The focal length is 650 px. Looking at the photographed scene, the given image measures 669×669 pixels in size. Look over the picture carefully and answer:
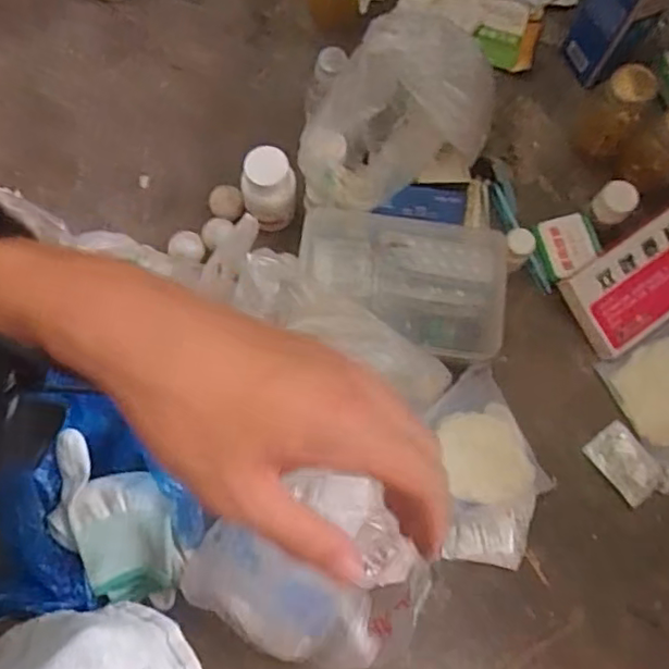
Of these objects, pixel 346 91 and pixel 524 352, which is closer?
pixel 346 91

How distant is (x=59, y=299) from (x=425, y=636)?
41.1cm

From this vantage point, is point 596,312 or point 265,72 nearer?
point 596,312

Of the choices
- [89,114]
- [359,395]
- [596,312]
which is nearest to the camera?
[359,395]

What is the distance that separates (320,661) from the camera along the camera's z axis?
0.474 meters

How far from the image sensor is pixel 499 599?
20.54 inches

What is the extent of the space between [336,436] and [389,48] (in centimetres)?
36.0

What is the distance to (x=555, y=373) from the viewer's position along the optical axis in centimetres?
57.1

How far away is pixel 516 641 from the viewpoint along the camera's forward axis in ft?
1.683

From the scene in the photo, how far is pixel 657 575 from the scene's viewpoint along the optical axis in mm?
530

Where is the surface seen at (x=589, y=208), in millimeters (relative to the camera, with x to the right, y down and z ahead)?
(229, -114, 580)

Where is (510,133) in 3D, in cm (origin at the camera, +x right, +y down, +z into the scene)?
(17.3, -19.8, 63.2)

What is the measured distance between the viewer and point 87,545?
0.483 m

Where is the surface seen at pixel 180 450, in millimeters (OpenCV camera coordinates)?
(-54, 41, 229)

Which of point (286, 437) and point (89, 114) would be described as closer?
point (286, 437)

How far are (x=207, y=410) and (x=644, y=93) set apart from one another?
491mm

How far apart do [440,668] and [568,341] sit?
0.293m

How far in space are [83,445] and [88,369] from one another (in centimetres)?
29.7

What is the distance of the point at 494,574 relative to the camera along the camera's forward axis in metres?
0.526

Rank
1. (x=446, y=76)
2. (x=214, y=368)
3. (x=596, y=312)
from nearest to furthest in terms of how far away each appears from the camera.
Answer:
(x=214, y=368)
(x=446, y=76)
(x=596, y=312)

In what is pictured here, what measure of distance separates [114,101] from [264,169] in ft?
0.691

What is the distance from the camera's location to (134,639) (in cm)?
37.1

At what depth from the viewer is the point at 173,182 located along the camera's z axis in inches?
23.77
